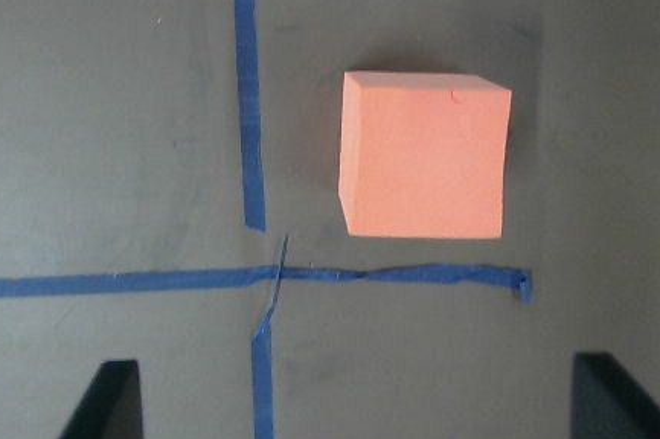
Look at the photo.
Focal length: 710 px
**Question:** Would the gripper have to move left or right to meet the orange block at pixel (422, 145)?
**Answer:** From the hand's current position, the orange block at pixel (422, 145) is to the right.

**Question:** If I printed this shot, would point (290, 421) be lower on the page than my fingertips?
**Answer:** Yes.

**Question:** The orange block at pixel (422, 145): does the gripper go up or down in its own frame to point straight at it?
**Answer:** In the gripper's frame, pointing straight at the orange block at pixel (422, 145) requires the gripper to move up.

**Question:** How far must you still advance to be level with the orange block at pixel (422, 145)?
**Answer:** Counting only the direction the gripper points, the orange block at pixel (422, 145) is ahead of the jaw tips by 0.120 metres.

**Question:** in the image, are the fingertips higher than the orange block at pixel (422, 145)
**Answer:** No.

